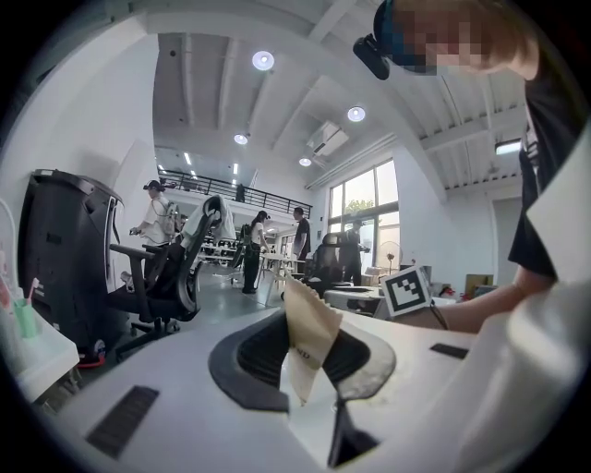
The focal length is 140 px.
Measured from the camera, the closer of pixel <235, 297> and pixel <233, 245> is pixel <235, 297>.
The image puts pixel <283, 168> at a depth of 20.5 feet.
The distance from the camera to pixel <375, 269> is 12.1 feet.
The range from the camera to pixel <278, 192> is 20.2 feet.
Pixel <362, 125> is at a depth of 12.1 feet.
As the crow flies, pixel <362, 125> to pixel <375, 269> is 15.5 feet.
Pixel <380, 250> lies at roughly 12.3 feet from the camera.
